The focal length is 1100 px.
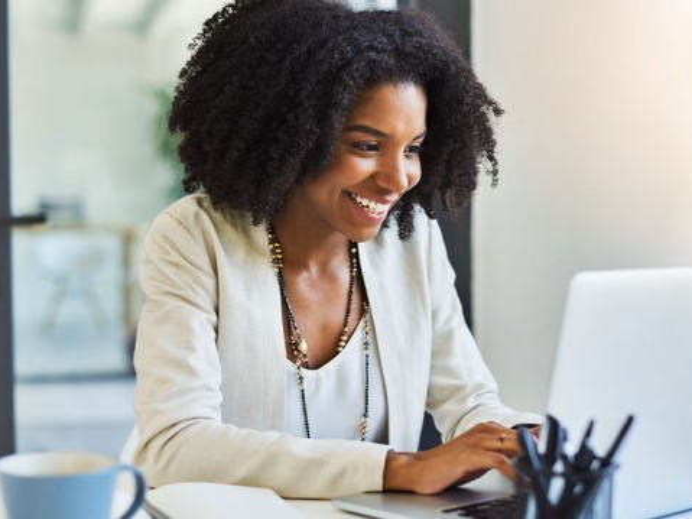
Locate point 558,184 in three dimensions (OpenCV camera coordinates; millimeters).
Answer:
(494, -175, 2570)

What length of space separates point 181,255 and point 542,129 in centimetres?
130

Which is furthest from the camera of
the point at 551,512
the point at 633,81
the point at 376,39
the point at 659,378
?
the point at 633,81

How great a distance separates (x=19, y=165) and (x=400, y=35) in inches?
56.4

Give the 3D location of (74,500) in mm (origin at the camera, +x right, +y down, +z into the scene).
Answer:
(-199, 177, 808)

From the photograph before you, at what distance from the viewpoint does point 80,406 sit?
286 cm

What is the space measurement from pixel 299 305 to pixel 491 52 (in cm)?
128

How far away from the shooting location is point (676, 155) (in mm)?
2432

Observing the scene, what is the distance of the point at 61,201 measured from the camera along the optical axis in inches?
110

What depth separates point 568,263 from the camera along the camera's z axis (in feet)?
8.41

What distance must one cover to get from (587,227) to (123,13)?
1283mm

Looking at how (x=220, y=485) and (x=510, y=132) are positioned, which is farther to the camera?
(x=510, y=132)

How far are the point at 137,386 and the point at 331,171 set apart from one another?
42cm

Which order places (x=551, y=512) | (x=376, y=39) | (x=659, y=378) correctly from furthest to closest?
(x=376, y=39)
(x=659, y=378)
(x=551, y=512)

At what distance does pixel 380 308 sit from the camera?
64.7 inches

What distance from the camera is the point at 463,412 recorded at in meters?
1.63

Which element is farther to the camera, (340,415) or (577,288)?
(340,415)

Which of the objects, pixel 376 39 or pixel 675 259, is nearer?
pixel 376 39

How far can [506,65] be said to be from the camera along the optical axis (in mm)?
2659

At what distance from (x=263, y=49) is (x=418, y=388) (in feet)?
1.78

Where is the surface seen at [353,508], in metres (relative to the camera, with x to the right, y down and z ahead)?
(0.01, 0.26, 1.15)

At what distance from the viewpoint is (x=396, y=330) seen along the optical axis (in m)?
1.64

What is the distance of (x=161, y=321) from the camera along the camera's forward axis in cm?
146
